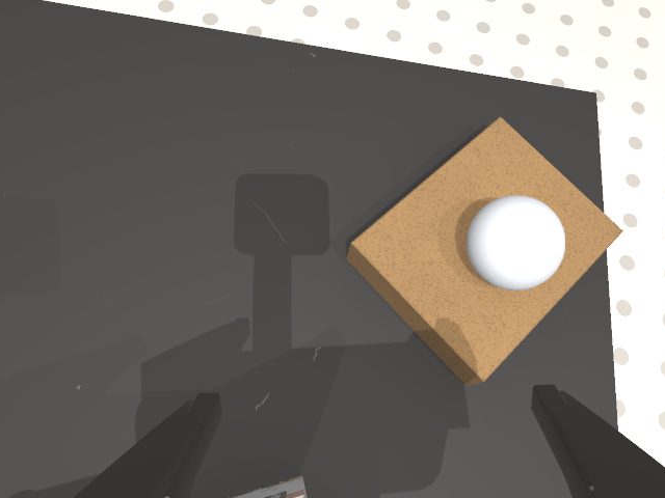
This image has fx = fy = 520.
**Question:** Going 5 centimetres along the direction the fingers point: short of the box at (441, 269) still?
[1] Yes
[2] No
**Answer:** 1

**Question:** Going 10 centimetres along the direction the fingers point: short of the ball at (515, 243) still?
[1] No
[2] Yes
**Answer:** 1

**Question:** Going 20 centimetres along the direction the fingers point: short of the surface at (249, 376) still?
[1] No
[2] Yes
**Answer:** 1

